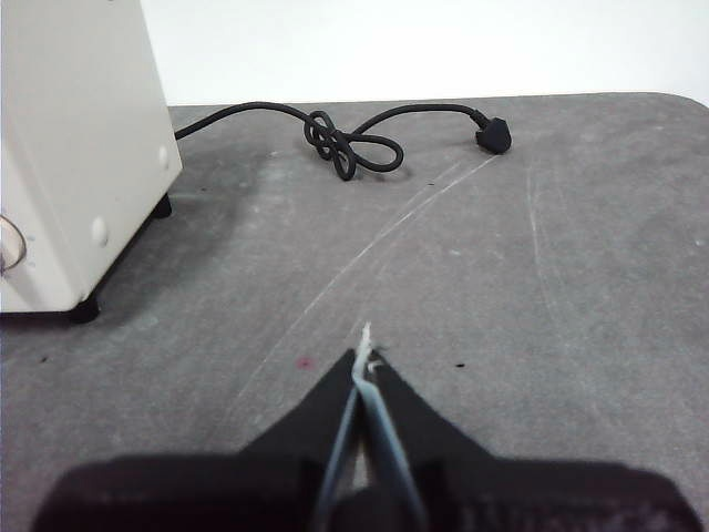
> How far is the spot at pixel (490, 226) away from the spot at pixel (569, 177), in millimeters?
128 millimeters
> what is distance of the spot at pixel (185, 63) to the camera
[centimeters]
70.8 centimeters
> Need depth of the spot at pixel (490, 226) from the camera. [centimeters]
41.2 centimeters
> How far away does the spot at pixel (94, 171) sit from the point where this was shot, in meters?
0.308 meters
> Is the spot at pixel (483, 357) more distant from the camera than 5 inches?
yes
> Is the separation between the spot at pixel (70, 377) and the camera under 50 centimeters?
yes
